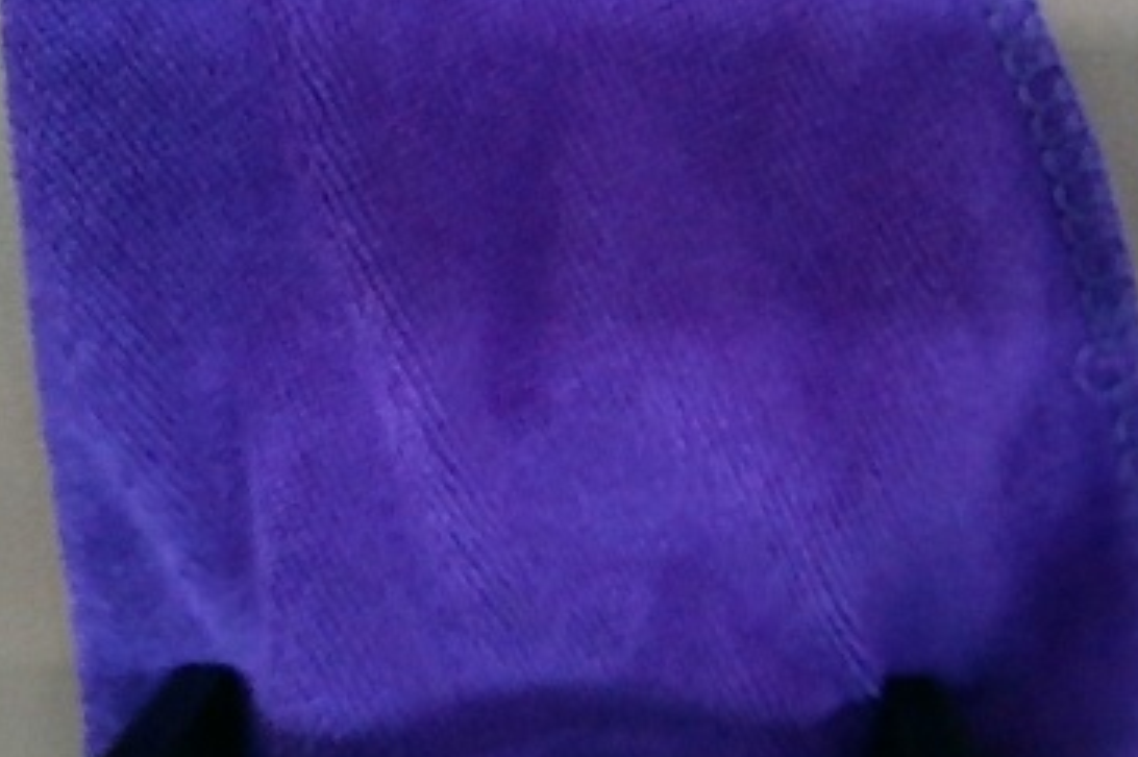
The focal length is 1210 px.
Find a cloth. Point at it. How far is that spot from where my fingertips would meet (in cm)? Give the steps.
Where the fingertips would meet: at (562, 711), depth ≈ 16.4 cm
Cloth: at (583, 289), depth ≈ 12.4 cm
Ahead = object depth − fingertip depth = 12.4 − 16.4 = -4.0 cm
Right of the fingertips ≈ 0.5 cm
Down from the fingertips ≈ -5.8 cm
Distance = √(ahead² + right² + down²) = √((-4.0)² + 0.5² + (-5.8)²) = 7.1 cm
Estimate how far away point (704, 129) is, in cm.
12.1
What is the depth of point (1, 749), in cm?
14.8
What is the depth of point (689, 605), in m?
0.128
